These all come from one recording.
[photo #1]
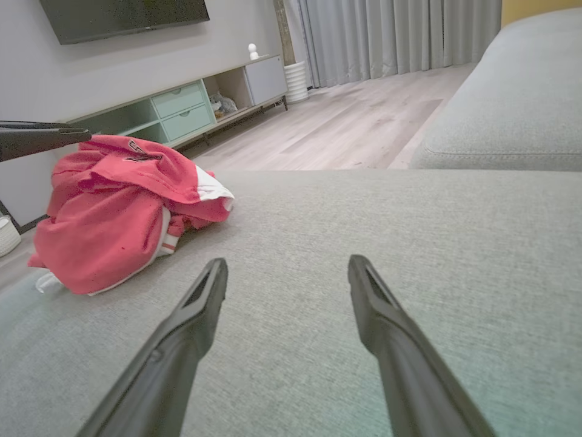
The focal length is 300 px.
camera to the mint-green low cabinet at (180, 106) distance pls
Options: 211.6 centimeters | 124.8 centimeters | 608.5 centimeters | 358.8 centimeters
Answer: 211.6 centimeters
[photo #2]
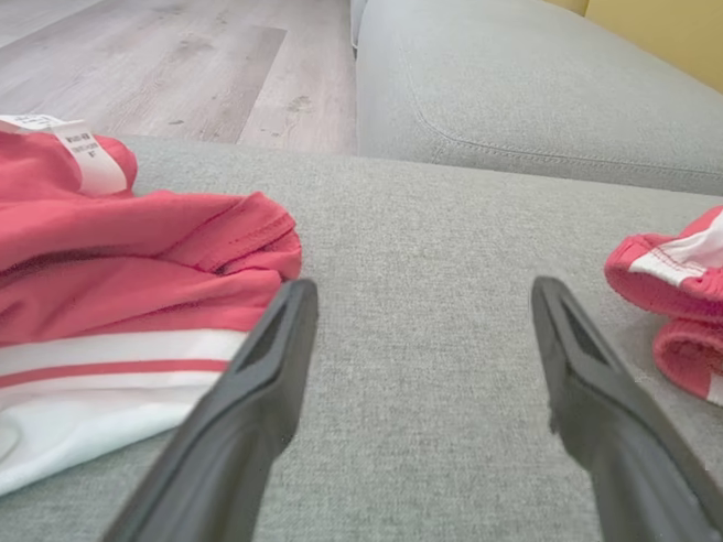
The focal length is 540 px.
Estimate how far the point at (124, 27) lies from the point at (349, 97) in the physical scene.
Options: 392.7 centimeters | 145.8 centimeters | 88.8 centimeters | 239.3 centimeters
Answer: 88.8 centimeters
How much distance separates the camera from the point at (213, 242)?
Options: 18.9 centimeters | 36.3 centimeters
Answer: 18.9 centimeters
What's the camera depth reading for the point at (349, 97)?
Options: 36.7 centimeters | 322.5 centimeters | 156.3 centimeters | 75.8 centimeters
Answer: 156.3 centimeters
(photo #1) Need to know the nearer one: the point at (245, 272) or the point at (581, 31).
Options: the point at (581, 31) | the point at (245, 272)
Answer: the point at (245, 272)
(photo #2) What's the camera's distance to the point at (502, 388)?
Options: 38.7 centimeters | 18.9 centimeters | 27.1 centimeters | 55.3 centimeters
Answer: 18.9 centimeters
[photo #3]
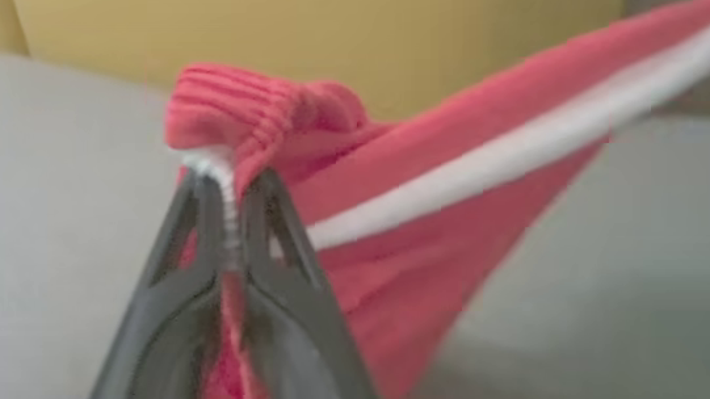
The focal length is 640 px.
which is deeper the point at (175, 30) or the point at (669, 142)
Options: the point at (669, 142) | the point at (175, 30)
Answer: the point at (175, 30)
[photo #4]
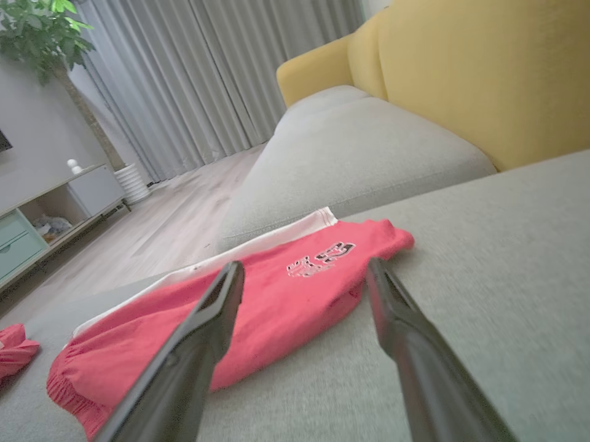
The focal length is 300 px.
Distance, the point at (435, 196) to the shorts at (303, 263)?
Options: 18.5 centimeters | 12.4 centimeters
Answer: 18.5 centimeters
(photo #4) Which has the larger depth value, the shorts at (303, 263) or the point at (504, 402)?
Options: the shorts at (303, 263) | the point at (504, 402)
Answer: the shorts at (303, 263)
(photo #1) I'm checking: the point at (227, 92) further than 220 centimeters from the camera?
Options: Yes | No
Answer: Yes
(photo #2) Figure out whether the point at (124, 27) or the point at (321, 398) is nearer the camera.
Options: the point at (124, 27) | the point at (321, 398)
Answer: the point at (321, 398)
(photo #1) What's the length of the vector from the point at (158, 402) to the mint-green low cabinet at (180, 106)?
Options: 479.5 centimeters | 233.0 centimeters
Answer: 233.0 centimeters
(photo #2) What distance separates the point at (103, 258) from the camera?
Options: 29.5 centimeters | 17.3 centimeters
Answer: 17.3 centimeters
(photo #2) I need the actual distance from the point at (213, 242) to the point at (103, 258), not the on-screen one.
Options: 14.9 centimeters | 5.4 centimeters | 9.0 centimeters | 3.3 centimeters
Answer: 3.3 centimeters
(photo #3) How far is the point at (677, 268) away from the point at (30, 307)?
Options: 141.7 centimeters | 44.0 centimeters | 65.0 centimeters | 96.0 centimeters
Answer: 44.0 centimeters
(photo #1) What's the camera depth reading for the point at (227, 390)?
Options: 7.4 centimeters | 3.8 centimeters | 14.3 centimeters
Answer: 14.3 centimeters
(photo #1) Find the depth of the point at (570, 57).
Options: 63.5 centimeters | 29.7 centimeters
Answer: 63.5 centimeters
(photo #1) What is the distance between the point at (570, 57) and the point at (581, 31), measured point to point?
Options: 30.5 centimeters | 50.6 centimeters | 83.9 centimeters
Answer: 50.6 centimeters
